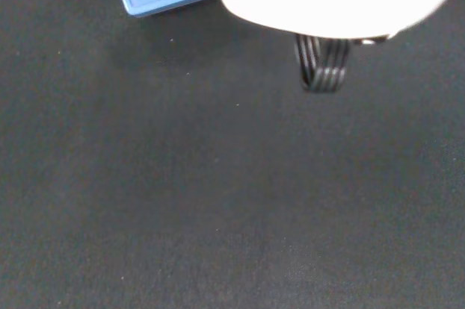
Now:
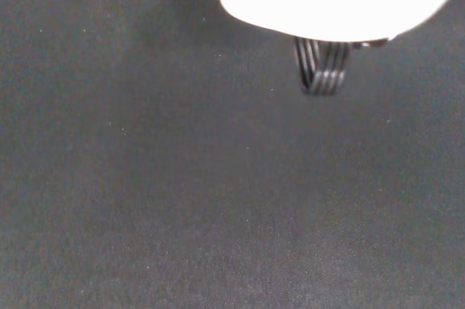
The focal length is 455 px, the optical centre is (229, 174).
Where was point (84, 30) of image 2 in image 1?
[59, 51]
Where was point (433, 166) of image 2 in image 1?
[392, 173]
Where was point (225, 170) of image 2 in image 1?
[195, 182]
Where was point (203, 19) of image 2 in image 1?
[172, 39]
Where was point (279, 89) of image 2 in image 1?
[245, 104]
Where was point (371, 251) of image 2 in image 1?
[335, 257]
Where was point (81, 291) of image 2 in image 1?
[59, 302]
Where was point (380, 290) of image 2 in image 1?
[344, 294]
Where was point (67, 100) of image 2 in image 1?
[43, 118]
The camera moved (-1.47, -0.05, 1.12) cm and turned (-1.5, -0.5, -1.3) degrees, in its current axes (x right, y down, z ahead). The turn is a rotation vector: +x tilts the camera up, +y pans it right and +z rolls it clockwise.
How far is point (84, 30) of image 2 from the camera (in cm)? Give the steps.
Match in image 1: (59, 51)
Lens distortion: small
Without the rotation = (59, 51) rotated by (1.5, 0.5, 1.3) degrees = (65, 35)
Parallax in x = 65 - 84 = -19 px
Pixels from centre = 65 - 229 = -164 px
Depth = (focal length * move right - pixels from centre * move ahead) / parallax = (455 * (-1.47) - (-164) * 1.12) / (-19) = (-668.85 - (-183.68)) / (-19) = -485.17 / (-19) = 25.5 cm
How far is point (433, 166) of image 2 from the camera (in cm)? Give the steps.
Match in image 1: (392, 173)
Lens distortion: small
Without the rotation = (392, 173) rotated by (1.5, 0.5, 1.3) degrees = (397, 165)
Parallax in x = 397 - 433 = -36 px
Pixels from centre = 397 - 229 = 168 px
Depth = (focal length * move right - pixels from centre * move ahead) / parallax = (455 * (-1.47) - 168 * 1.12) / (-36) = (-668.85 - 188.16) / (-36) = -857.01 / (-36) = 23.8 cm
